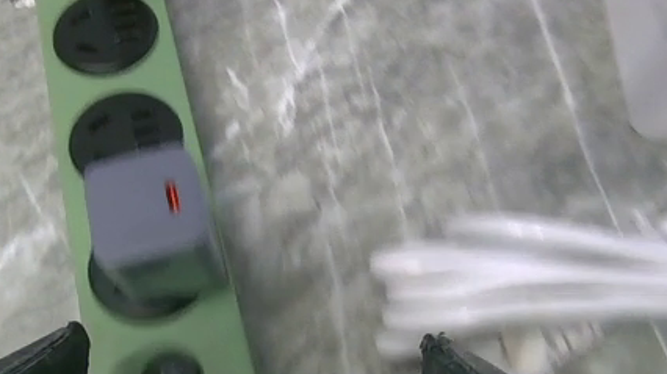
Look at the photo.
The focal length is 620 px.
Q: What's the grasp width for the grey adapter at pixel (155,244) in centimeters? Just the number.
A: 2.9
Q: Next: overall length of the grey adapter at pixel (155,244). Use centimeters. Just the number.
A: 4.2
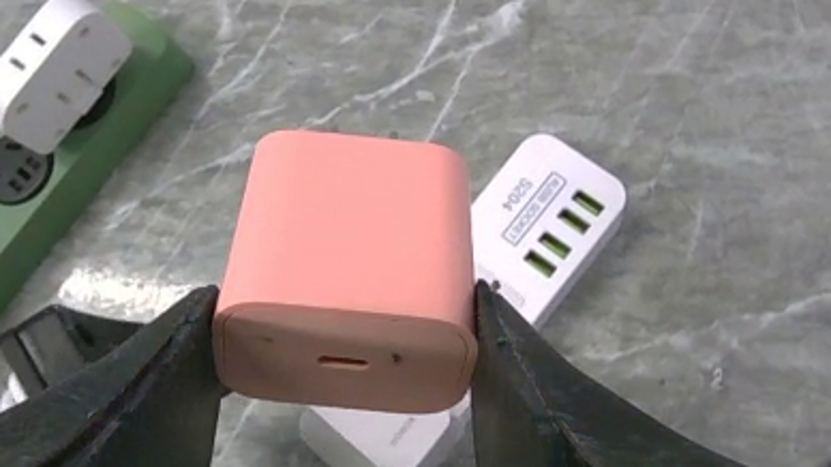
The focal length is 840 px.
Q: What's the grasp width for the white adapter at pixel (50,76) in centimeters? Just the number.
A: 4.3
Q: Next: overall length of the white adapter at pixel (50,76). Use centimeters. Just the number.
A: 6.2
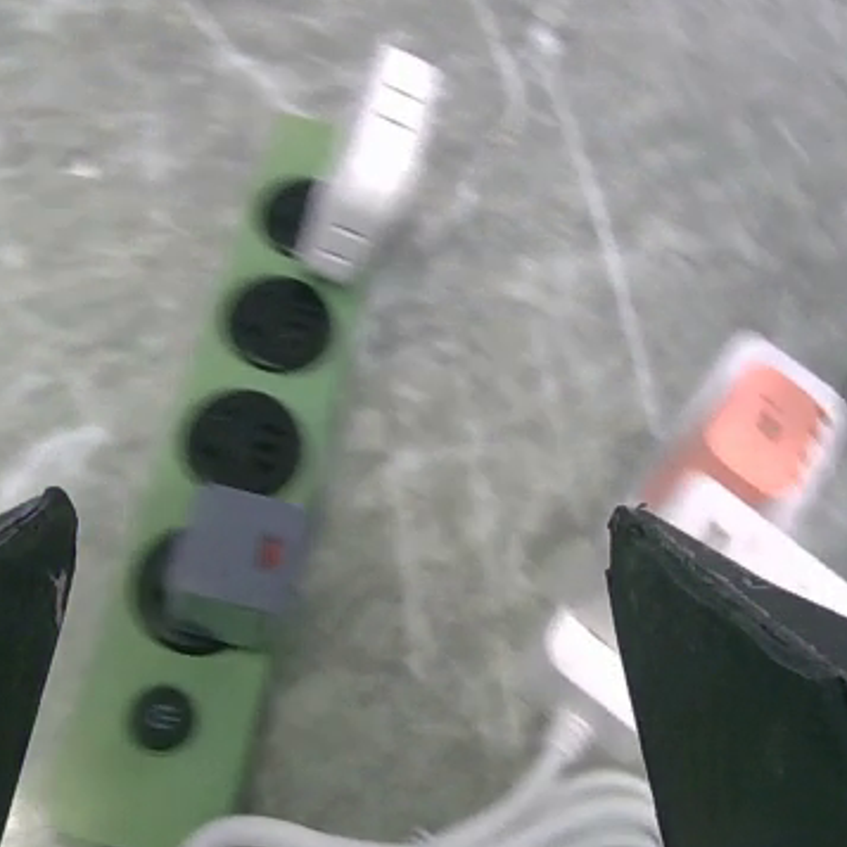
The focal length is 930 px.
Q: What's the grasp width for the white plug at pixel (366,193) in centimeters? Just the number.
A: 2.2
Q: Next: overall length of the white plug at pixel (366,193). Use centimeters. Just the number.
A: 7.1
